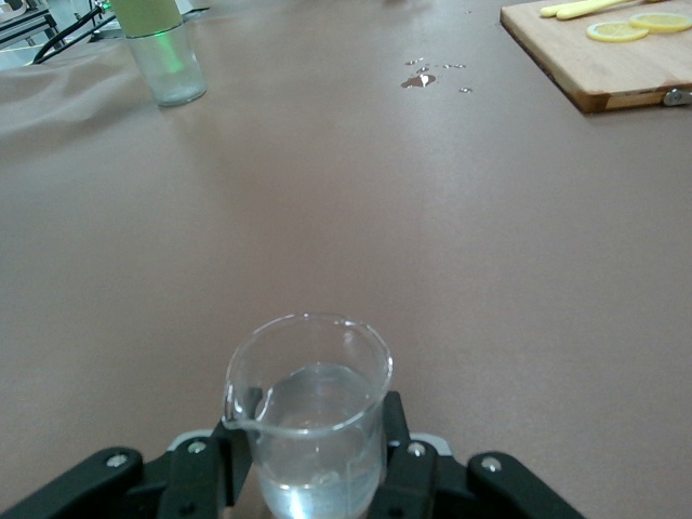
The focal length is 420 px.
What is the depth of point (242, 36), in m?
0.757
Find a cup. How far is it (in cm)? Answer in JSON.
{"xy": [308, 378], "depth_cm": 18.7}
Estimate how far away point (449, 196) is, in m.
0.301
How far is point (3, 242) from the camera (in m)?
0.344
